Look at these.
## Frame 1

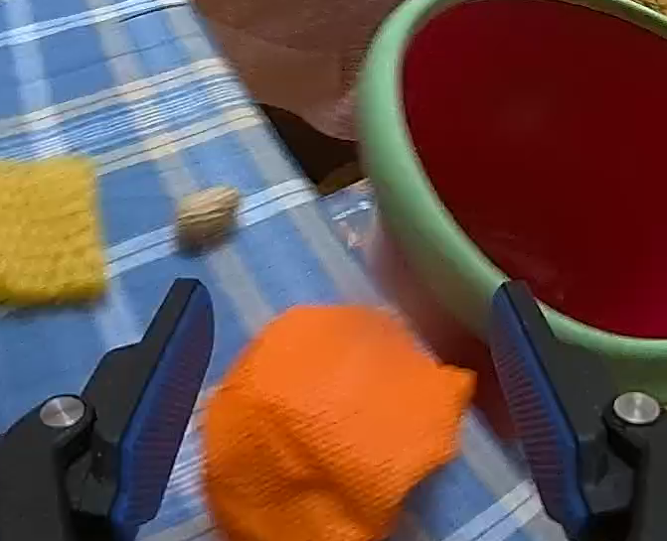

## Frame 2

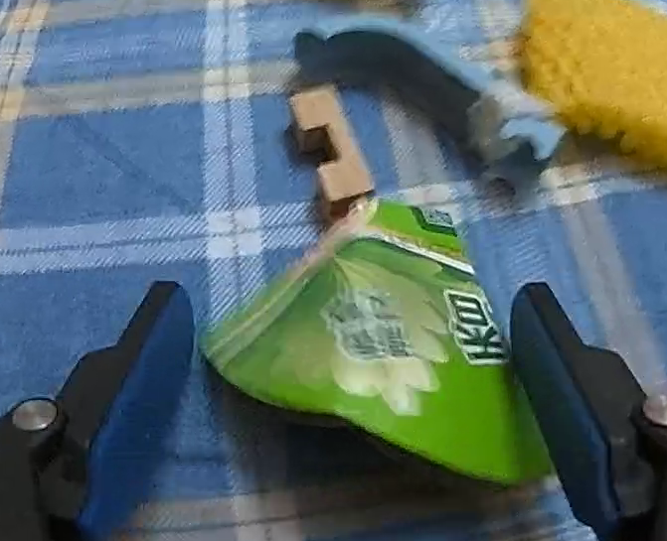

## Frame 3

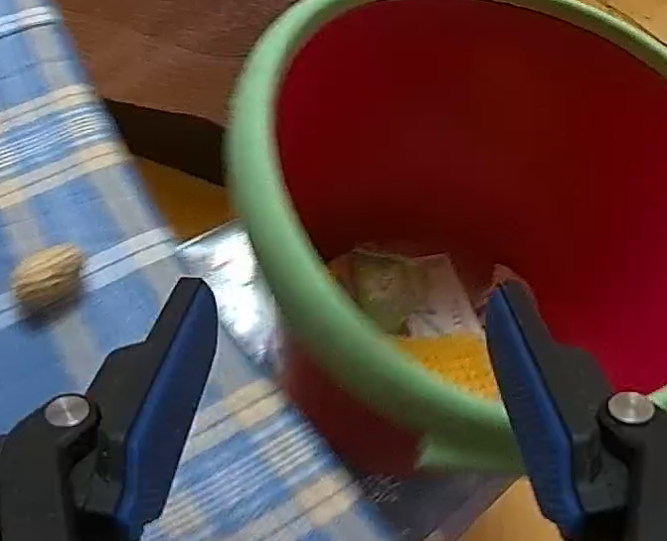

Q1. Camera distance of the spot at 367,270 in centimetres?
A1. About 41.8 cm

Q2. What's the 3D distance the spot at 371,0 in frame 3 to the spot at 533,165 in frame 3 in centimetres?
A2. About 16.6 cm

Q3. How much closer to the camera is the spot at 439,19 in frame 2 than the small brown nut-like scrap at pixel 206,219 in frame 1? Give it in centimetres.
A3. 5.1 cm

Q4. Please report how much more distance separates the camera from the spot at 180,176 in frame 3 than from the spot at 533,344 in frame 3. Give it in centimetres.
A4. About 77.6 cm

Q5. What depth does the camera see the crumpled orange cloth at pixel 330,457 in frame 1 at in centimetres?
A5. About 15.9 cm

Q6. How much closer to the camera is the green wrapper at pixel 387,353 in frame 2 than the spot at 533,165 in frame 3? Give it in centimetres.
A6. 27.4 cm

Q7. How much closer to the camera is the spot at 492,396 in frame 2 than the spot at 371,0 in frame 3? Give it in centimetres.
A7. 16.8 cm

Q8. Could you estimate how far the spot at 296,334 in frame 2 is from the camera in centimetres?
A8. About 10.7 cm

